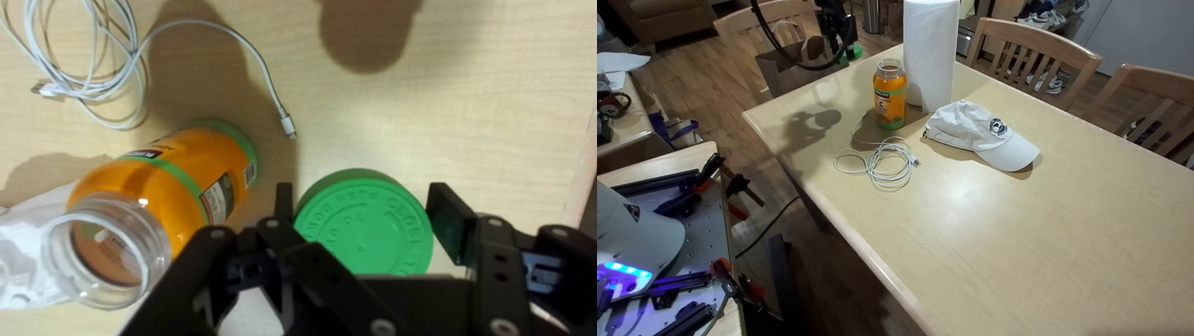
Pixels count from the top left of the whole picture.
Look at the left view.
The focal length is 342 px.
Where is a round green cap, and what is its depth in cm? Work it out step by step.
Location: (368, 229)
Opposite edges: (314, 183), (428, 265)
Span in pixels = sqrt((428 - 314)**2 + (265 - 183)**2) = 140 px
Real span ~ 6.9 cm
Depth = focal length * real span / span in pixels = 342 * 6.9 / 140 = 16.9 cm
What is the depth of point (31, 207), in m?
0.35
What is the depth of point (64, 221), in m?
0.18
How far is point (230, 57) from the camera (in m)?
0.31
